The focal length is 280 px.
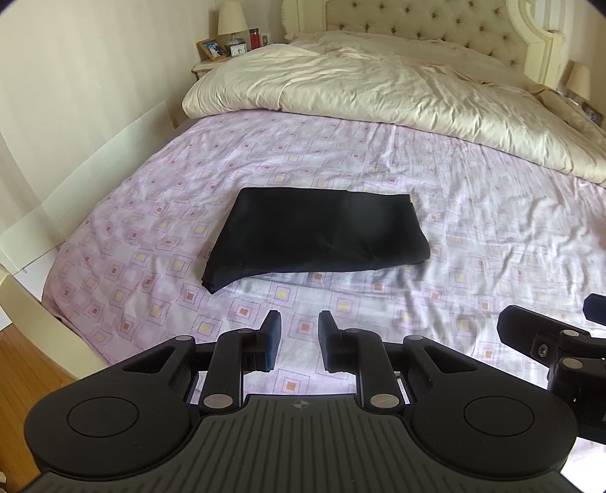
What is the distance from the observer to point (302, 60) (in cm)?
87.0

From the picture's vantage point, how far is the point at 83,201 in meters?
1.056

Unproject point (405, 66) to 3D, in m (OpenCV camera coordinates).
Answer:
(0.440, -0.774, 0.930)

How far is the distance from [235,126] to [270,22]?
1.452 m

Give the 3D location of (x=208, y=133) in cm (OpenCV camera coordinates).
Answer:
(-25.9, -33.7, 72.0)

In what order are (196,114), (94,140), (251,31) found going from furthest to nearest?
(251,31)
(94,140)
(196,114)

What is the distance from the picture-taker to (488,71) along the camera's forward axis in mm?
969

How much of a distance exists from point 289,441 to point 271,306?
1.089ft

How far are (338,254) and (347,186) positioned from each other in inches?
7.17

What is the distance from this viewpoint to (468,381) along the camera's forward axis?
0.062 m

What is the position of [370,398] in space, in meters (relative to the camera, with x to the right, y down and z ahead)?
(0.017, 0.036, 0.061)

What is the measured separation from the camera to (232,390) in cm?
6.5

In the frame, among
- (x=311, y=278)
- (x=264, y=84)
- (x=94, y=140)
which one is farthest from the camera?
(x=94, y=140)

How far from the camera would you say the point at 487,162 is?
597 mm

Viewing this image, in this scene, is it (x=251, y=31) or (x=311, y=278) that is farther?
(x=251, y=31)

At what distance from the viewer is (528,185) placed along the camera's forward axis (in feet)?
1.774

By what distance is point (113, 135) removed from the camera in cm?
113.0

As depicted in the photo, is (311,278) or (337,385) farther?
(311,278)

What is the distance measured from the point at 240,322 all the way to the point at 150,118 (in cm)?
151.0

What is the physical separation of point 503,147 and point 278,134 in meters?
0.646

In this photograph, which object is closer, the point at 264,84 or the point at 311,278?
the point at 311,278

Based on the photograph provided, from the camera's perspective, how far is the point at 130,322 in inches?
14.12

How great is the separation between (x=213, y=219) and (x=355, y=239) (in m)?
0.245
